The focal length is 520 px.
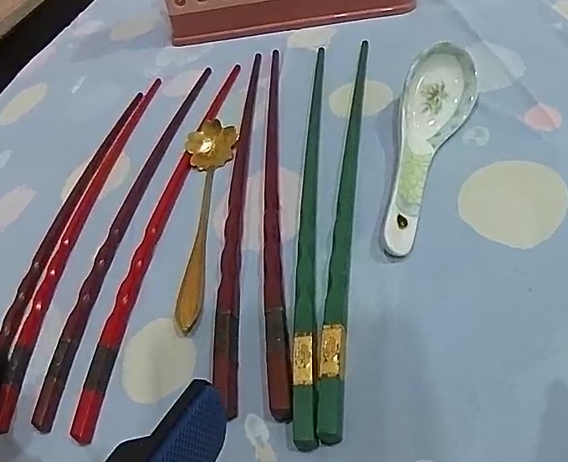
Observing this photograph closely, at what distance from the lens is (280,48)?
1.090 feet

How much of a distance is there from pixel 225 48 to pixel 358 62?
0.360 feet

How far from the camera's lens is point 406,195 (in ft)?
0.675

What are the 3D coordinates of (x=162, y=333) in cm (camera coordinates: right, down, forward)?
(-4.9, 3.9, 19.8)

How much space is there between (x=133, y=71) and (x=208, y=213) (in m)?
0.189

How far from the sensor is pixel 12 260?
25.9 cm

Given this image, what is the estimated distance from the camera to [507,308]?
16.2 centimetres

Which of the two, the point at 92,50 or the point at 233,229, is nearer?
the point at 233,229

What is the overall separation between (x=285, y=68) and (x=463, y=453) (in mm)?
246

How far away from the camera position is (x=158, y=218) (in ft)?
0.794

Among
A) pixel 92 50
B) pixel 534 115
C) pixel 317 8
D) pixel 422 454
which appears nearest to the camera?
pixel 422 454

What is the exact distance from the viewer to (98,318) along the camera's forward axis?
0.695 feet

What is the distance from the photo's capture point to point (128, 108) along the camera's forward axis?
0.330 metres

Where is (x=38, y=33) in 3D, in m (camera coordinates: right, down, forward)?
(-0.385, -0.280, 0.672)

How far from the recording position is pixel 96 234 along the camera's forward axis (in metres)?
0.250

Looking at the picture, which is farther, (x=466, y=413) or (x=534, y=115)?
(x=534, y=115)

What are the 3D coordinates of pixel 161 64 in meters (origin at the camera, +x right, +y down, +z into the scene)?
(-0.096, -0.119, 0.363)

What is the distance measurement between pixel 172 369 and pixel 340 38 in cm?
23.3

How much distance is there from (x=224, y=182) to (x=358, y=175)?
66 mm

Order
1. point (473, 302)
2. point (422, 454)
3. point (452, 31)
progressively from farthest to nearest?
point (452, 31), point (473, 302), point (422, 454)

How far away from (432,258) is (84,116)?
268mm

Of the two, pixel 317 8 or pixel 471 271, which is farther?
pixel 317 8

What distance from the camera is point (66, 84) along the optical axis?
0.391 metres
